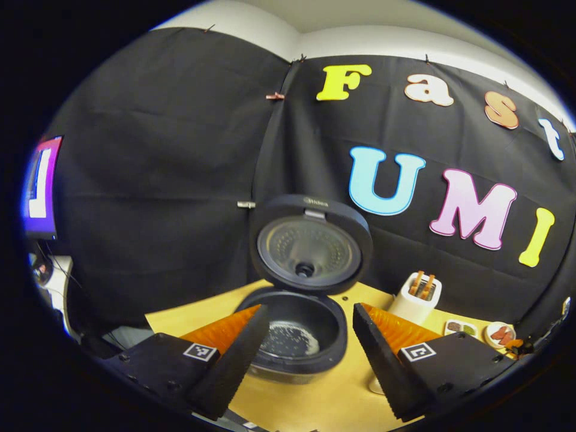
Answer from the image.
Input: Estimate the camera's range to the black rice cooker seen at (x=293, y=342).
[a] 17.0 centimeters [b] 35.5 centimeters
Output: b
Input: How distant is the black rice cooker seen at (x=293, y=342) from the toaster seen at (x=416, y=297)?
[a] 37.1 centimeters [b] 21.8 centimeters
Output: a
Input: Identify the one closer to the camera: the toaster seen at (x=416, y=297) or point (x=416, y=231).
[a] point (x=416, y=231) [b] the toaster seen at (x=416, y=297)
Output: b
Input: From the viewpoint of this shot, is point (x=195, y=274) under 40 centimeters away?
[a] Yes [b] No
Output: b
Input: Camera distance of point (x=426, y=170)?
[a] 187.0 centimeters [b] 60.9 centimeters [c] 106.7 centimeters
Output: b
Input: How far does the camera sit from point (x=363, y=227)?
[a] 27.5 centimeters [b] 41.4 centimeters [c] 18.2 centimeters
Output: a
